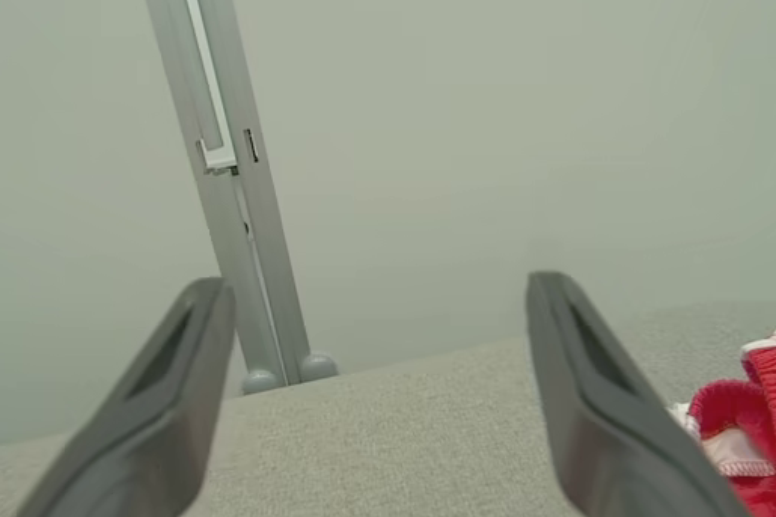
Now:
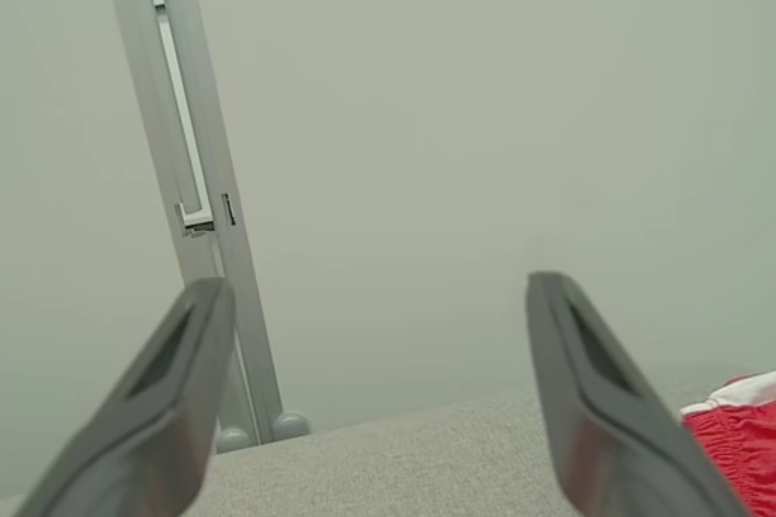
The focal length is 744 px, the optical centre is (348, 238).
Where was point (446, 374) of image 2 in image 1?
[477, 315]
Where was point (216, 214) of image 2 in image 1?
[239, 154]
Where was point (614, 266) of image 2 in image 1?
[653, 202]
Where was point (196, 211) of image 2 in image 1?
[218, 149]
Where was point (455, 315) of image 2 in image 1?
[487, 255]
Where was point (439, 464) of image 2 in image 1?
[477, 405]
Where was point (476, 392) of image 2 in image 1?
[508, 333]
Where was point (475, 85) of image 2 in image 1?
[509, 11]
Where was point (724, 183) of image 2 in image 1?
[772, 114]
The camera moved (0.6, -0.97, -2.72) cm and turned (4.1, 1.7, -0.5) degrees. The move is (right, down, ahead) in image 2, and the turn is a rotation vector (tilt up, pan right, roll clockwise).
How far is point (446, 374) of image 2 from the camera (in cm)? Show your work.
Match in image 1: (477, 315)
Lens distortion: small
Corrected for the turn = (477, 315) rotated by (-4.1, -1.7, 0.5) degrees = (455, 370)
Disparity in x = 455 - 446 = 9 px, too small to triangulate
Depth by eye: about 85.2 cm
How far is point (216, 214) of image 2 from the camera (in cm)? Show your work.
Match in image 1: (239, 154)
Lens distortion: small
Corrected for the turn = (239, 154) rotated by (-4.1, -1.7, 0.5) degrees = (218, 206)
Disparity in y = 206 - 214 = -8 px, too small to triangulate
Depth by eye: about 78.4 cm
